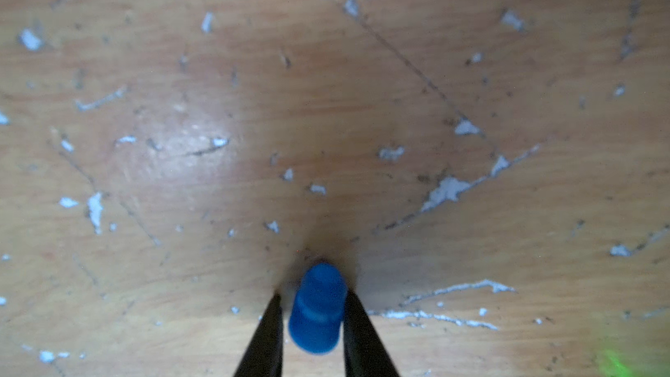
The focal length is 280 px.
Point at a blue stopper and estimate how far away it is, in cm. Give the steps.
Pixel: (320, 299)
Edge pixels: (294, 302), (343, 314)
Size in the image = sqrt((343 - 294)^2 + (314 - 302)^2) = 50 px
Physical size: about 1.5 cm
Distance from the camera = focal length * physical size / size in the image = 280 * 1.5 / 50 = 8.4 cm
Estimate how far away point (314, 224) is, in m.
0.079
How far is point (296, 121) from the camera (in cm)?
6.7
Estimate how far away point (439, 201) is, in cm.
7.6
